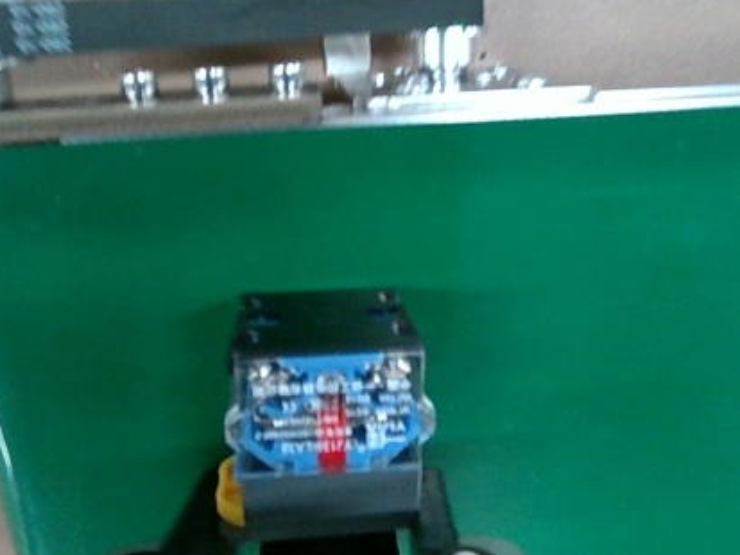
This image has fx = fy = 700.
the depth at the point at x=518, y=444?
About 16.3 centimetres.
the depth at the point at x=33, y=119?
About 12.7 centimetres.
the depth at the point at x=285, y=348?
About 12.3 centimetres.
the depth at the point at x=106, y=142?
About 12.9 centimetres.
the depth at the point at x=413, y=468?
About 12.8 centimetres.
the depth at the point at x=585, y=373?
About 15.8 centimetres.
